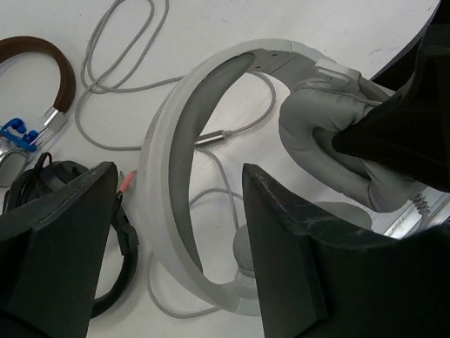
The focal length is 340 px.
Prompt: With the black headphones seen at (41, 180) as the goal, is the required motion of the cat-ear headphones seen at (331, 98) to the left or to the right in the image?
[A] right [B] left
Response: B

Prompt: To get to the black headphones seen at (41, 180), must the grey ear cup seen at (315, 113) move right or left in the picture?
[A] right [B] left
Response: B

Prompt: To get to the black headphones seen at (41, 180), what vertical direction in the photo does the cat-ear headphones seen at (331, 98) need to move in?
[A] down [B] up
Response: A

